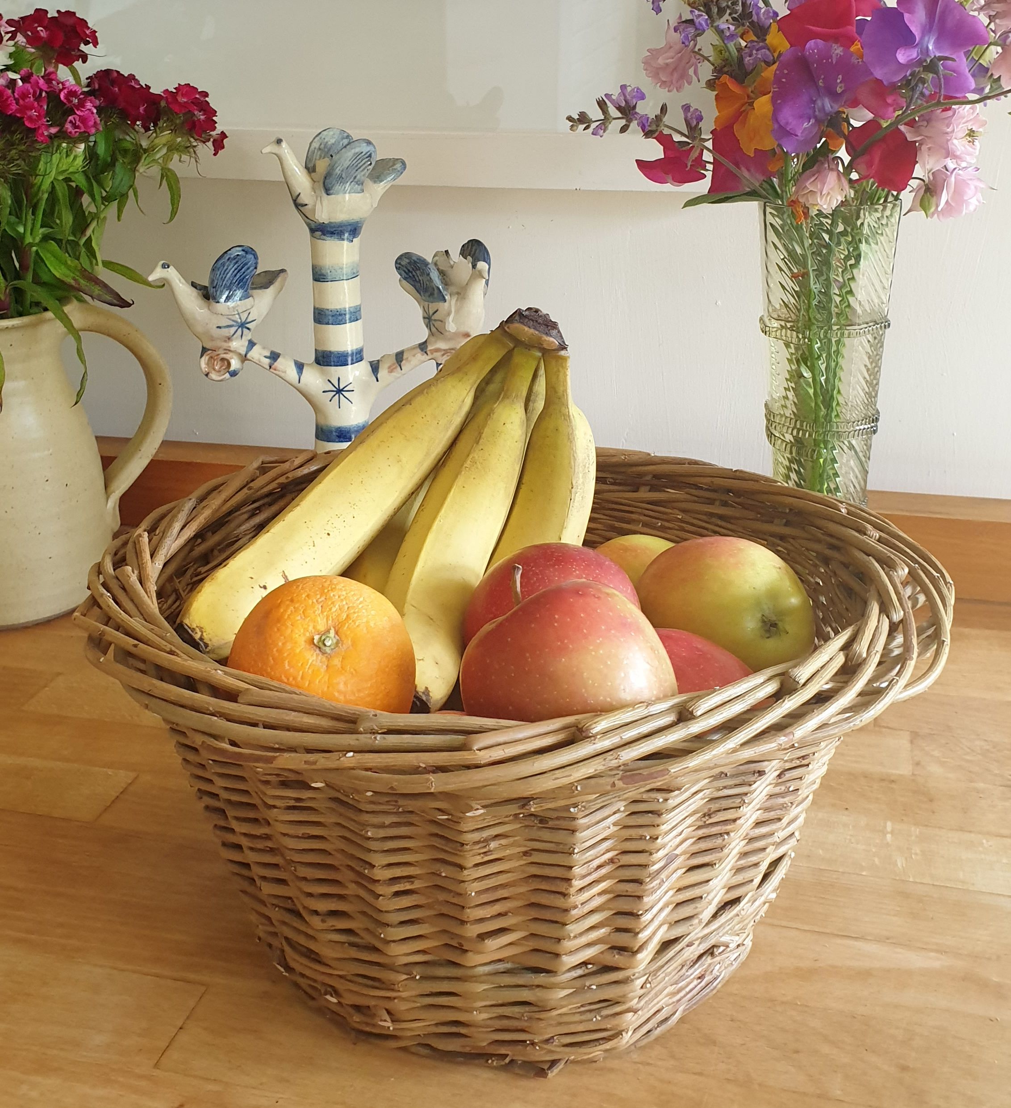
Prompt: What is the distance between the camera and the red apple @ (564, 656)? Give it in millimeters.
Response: 609

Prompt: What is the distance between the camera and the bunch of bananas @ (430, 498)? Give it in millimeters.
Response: 783

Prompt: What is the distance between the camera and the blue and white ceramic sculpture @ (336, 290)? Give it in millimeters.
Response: 907

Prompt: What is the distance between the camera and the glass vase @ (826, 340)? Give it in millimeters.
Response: 808

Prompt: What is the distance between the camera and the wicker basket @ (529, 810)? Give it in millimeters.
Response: 570

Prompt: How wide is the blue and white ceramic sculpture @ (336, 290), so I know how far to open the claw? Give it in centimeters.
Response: 15.4

